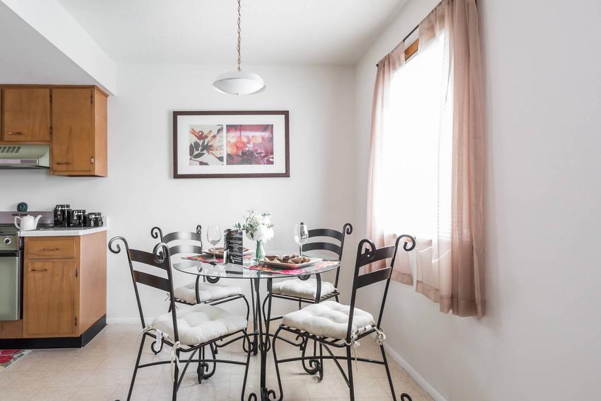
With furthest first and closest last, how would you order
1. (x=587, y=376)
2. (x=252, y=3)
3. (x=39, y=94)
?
(x=39, y=94), (x=252, y=3), (x=587, y=376)

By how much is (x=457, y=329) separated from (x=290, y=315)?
0.93 m

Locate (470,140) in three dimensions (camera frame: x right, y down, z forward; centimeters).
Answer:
(81, -29, 199)

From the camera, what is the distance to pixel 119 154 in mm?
3844

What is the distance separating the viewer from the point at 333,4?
291 centimetres

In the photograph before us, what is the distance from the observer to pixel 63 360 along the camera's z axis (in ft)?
9.47

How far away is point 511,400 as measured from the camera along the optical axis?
6.06 ft

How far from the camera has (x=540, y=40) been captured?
5.53 feet

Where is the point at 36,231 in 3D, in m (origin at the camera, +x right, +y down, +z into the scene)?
(-2.24, 0.26, 3.06)

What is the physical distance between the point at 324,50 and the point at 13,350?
12.7 ft

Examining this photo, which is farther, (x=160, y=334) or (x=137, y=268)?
(x=137, y=268)

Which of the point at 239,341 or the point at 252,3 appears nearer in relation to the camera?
the point at 252,3

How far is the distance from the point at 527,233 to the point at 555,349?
0.46m

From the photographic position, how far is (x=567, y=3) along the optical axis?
1557mm

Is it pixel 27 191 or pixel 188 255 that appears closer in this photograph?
pixel 188 255

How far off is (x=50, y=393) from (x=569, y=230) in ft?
9.73

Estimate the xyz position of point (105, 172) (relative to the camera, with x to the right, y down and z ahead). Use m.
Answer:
(-2.00, -0.29, 3.77)

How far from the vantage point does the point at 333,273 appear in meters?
4.06

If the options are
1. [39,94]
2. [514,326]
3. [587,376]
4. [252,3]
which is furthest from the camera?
[39,94]

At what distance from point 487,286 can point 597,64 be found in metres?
1.06

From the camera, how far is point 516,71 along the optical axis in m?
1.83

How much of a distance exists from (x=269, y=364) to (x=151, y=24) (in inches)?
111

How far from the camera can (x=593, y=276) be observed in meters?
1.45
